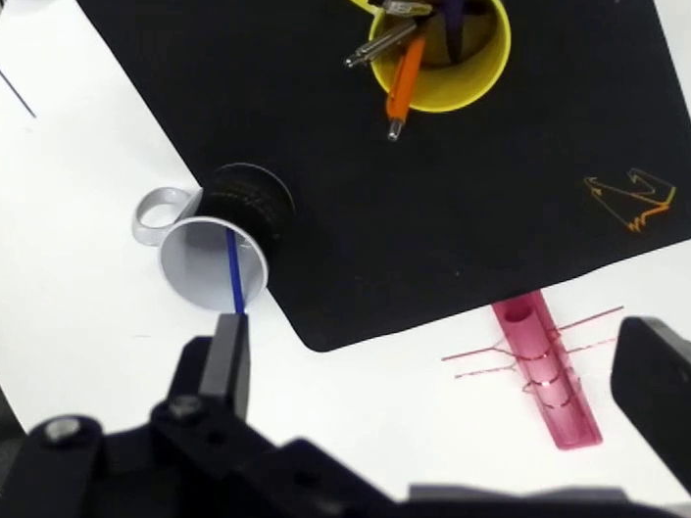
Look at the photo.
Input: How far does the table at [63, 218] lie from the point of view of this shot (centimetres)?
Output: about 65.8 centimetres
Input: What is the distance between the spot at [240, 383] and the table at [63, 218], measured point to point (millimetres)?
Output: about 586 millimetres
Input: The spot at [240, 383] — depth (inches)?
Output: about 5.2 inches
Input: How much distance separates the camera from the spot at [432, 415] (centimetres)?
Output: about 71.0 centimetres
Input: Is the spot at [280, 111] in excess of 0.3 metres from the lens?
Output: yep
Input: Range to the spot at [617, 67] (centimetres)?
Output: about 50.1 centimetres
